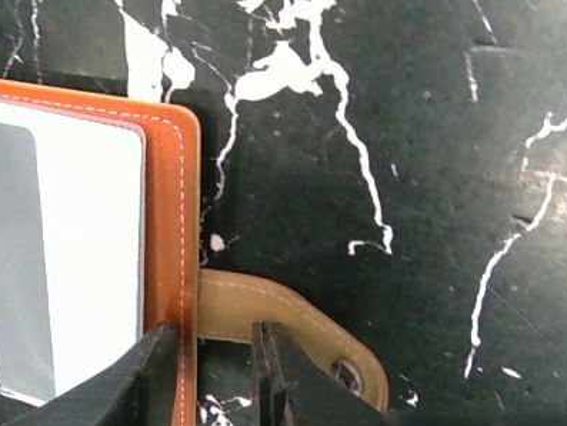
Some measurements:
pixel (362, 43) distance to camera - 0.119 m.
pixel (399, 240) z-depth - 0.133 m.
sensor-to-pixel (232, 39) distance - 0.125 m.
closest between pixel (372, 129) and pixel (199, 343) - Pixel (372, 129).
